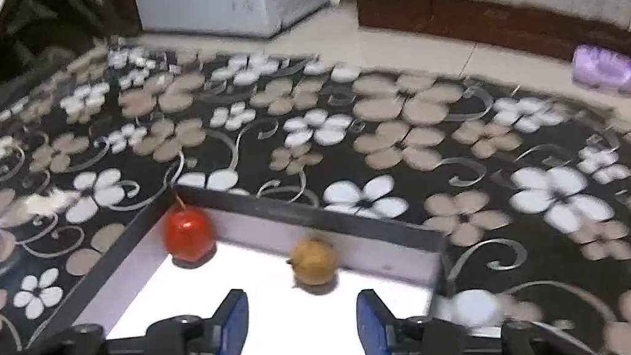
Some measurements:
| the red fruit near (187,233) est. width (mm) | 31 |
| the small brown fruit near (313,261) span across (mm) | 26 |
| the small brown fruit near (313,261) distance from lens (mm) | 246 |
